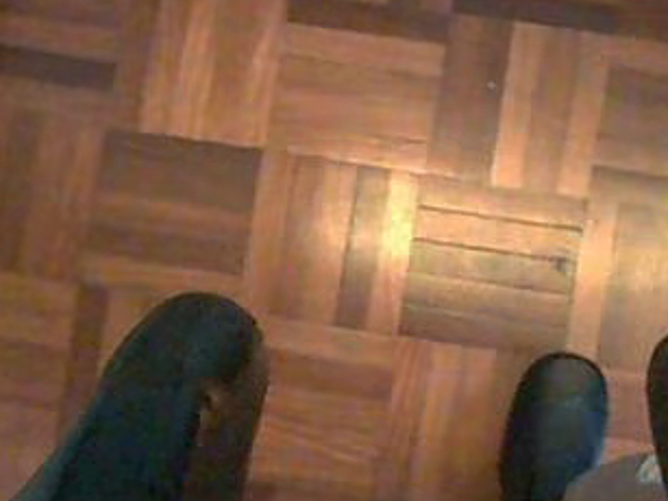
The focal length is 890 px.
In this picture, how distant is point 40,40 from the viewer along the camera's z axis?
695 millimetres

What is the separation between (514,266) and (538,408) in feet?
0.344

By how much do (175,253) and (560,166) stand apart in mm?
295

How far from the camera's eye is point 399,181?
25.95 inches

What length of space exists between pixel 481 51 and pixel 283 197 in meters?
0.182

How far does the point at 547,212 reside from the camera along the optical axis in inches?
25.20

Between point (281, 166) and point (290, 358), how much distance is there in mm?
143

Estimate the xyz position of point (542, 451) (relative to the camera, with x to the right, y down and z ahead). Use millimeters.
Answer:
(148, 143, 606)

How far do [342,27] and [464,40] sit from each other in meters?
0.092

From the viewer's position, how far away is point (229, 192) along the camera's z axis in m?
0.669

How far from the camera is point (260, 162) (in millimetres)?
670

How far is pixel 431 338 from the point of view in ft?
2.111

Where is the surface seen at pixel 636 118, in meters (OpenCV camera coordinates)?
(0.222, -0.096, 0.636)

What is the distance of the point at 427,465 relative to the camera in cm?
63.7

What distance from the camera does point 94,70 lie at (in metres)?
0.689

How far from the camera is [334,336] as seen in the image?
651 millimetres

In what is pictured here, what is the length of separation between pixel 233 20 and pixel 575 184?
11.21 inches

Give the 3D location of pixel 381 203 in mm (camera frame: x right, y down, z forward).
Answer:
(37, -34, 662)
